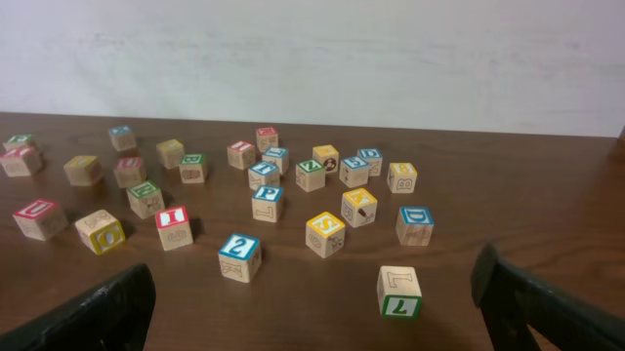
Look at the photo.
the yellow-faced cube at (x=324, y=227) ↔ the green-lettered cube at (x=146, y=201) distance: 8.2in
grip width for the yellow-faced cube at (x=324, y=227): 1.7in
the green-lettered cube at (x=146, y=201) distance from lens: 14.2in
the green-lettered cube at (x=146, y=201) width (real): 1.4in
